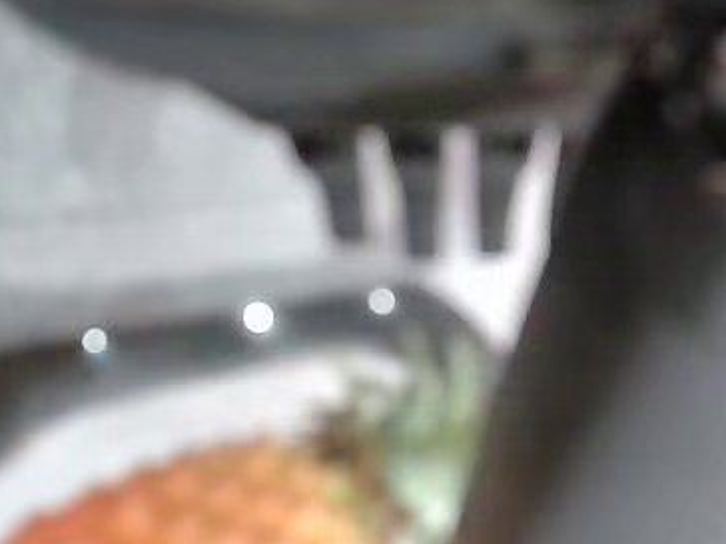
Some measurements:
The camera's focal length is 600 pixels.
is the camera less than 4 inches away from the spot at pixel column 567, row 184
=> yes
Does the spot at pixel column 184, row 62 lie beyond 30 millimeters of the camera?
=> yes
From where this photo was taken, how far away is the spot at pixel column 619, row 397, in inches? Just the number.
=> 2.1
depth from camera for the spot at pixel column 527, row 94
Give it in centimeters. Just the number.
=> 6.5
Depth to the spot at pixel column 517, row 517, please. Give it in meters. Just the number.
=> 0.067
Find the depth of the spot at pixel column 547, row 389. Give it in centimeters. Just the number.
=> 5.9
